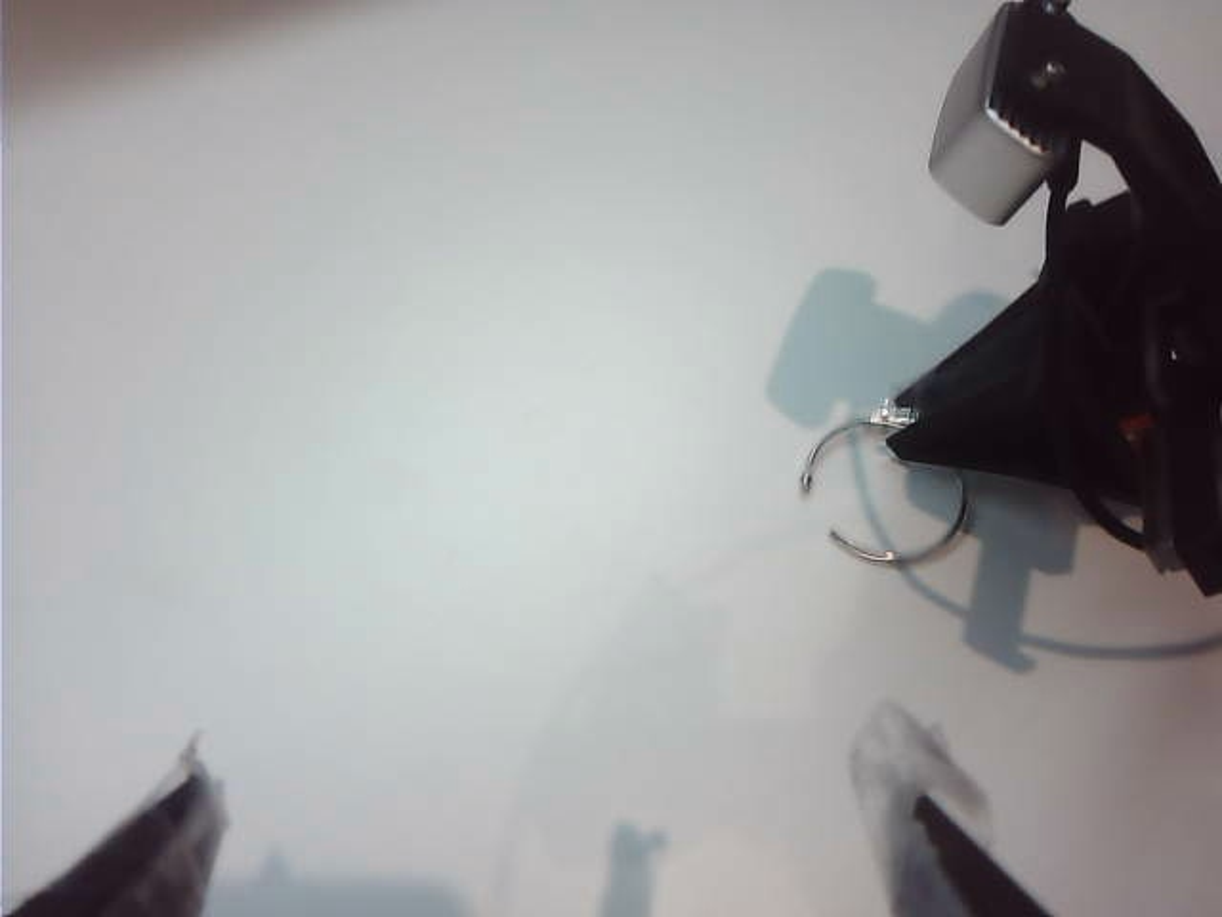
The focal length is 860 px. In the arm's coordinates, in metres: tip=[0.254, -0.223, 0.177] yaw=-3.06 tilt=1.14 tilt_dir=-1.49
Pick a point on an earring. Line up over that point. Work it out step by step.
Earring: pixel (879, 558)
Spot straight below the gripper: below the picture
Error right in the picture ~ 0.092 m
Error up in the picture ~ 0.118 m
Picture right, in the arm's axes = (cos(yaw), sin(yaw)) = (cos(-3.06), sin(-3.06)) = (-0.997, -0.082)
Picture up, in the arm's axes = (-sin(yaw), cos(yaw)) = (0.082, -0.997)
Move = error right * picture right + error up * picture up = 0.092 * (-0.997, -0.082) + 0.118 * (0.082, -0.997) = (-0.082, -0.125) m
New position = tip + move = (0.254, -0.223) + (-0.082, -0.125) = (0.172, -0.348) m
Distance to move = sqrt((-0.082)**2 + (-0.125)**2) = 0.149 m
Already lined up (within 0.02 m)? 0.149 >= 0.02, so no
